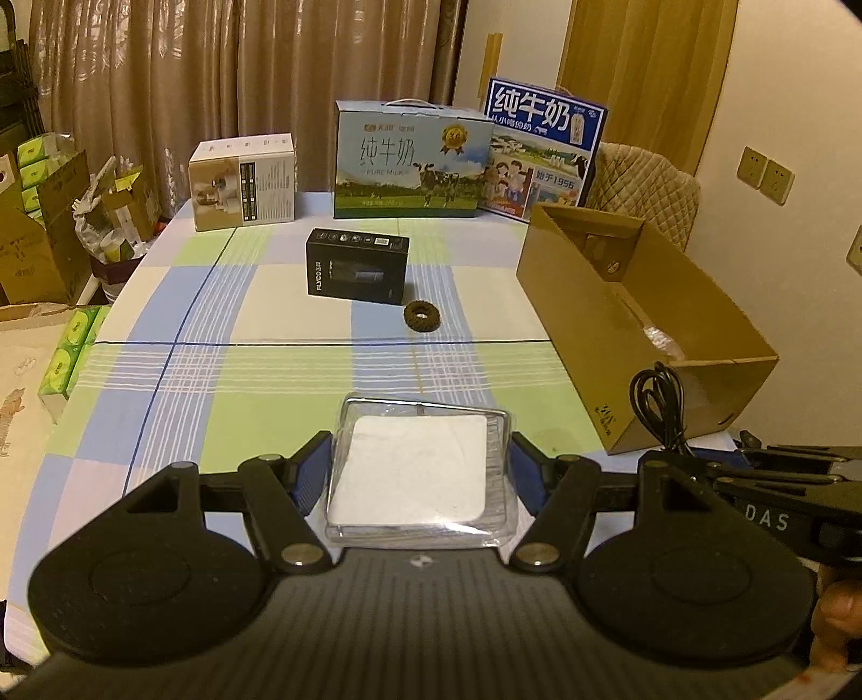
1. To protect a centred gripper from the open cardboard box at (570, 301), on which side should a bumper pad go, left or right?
Right.
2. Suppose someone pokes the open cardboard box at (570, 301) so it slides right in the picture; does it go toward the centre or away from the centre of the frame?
Away from the centre.
